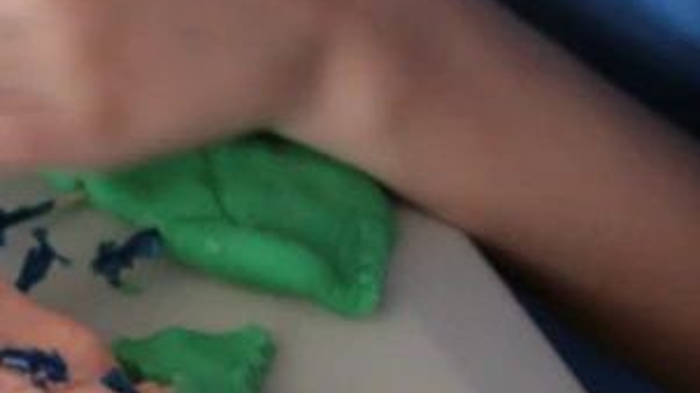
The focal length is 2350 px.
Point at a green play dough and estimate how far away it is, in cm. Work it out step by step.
Pixel: (261, 219)
Edges: (52, 173), (391, 247)
Apparent size = sqrt((391 - 52)^2 + (247 - 173)^2) = 347 px
Actual size ≈ 8.6 cm
Depth = focal length * actual size / apparent size = 2350 * 8.6 / 347 = 58.2 cm
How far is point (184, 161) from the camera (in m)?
0.587
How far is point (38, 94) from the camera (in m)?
0.566
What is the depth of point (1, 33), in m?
0.566
